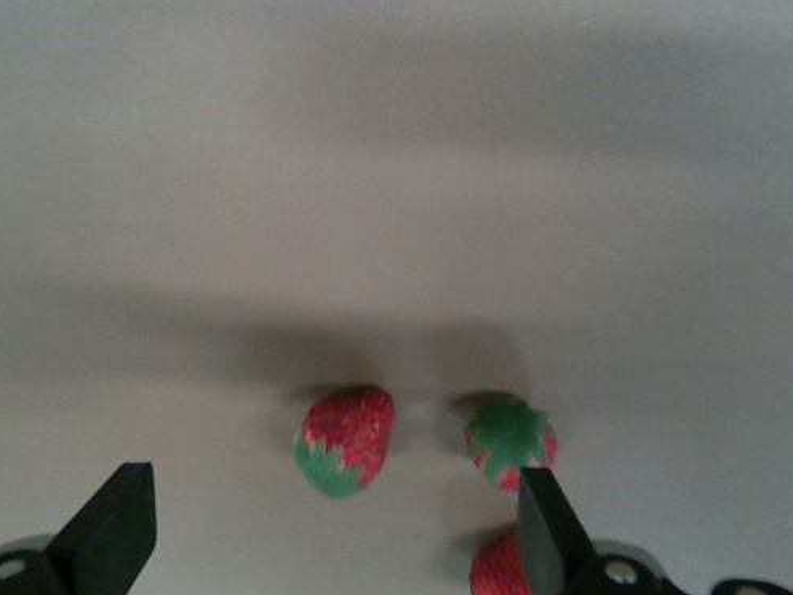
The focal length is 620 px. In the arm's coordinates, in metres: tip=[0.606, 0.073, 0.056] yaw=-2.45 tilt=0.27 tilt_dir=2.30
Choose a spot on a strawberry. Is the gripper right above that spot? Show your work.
Strawberry: at (341, 443)
Where the gripper would land: (348, 359)
Offset right in the picture ≈ -0.003 m
Offset up in the picture ≈ -0.017 m
Picture right, in the arm's axes = (cos(yaw), sin(yaw)) = (cos(-2.45), sin(-2.45)) = (-0.770, -0.638)
Picture up, in the arm's axes = (-sin(yaw), cos(yaw)) = (0.638, -0.770)
Move = offset right * picture right + offset up * picture up = -0.003 * (-0.770, -0.638) + (-0.017) * (0.638, -0.770) = (-0.009, 0.015) m
New position = tip + move = (0.606, 0.073) + (-0.009, 0.015) = (0.597, 0.088) m
Distance to move = sqrt((-0.009)^2 + 0.015^2) = 0.017 m
Lined up (within 0.02 m)? 0.017 < 0.02, so yes
